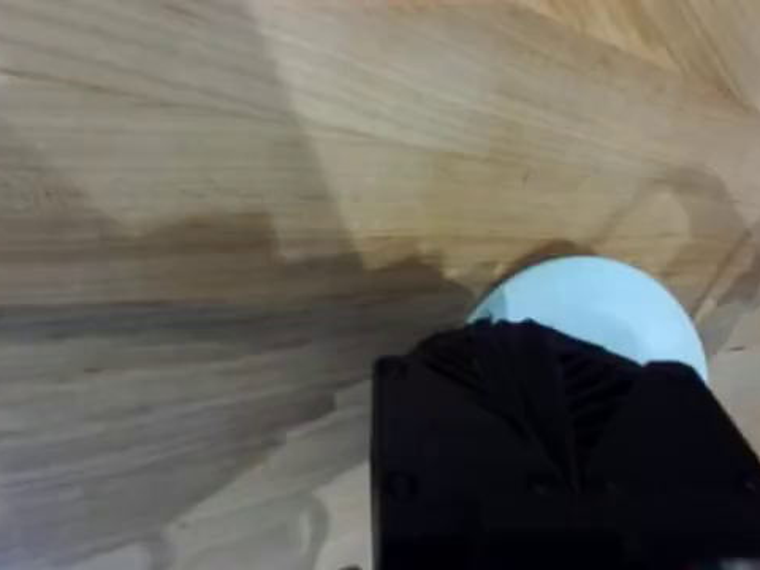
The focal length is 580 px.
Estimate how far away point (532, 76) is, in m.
0.18
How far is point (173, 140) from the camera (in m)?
0.13
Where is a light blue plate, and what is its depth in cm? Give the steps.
Position in the image: (592, 298)
Endpoints: (505, 281), (695, 331)
Size in the image = sqrt((695 - 505)**2 + (331 - 281)**2) = 196 px
Physical size ~ 6.8 cm
Distance = focal length * physical size / size in the image = 580 * 6.8 / 196 = 20.1 cm
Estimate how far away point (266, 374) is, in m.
0.16
